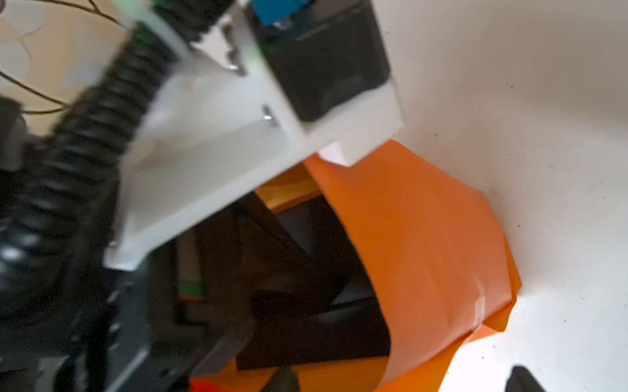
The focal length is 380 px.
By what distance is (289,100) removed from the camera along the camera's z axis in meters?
0.106

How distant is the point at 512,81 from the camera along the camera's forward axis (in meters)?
0.262

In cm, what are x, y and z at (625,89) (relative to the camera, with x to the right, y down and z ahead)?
(20.9, -6.7, 21.3)

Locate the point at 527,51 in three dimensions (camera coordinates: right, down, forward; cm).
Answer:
(16.2, -10.3, 25.6)

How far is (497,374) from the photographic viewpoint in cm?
25.6

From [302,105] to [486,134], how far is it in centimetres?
21.4

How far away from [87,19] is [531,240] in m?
0.696

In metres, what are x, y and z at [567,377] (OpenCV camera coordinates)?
(0.168, 0.114, 0.227)

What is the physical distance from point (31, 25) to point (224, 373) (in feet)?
2.063

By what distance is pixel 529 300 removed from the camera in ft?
0.802

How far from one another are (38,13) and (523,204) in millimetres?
686

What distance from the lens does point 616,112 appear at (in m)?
0.216

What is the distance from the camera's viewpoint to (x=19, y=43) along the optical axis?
618mm

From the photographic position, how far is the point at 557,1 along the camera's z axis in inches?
9.63

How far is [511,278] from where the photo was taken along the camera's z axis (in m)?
0.249

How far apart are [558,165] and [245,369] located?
230 millimetres

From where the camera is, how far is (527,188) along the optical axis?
0.250 m
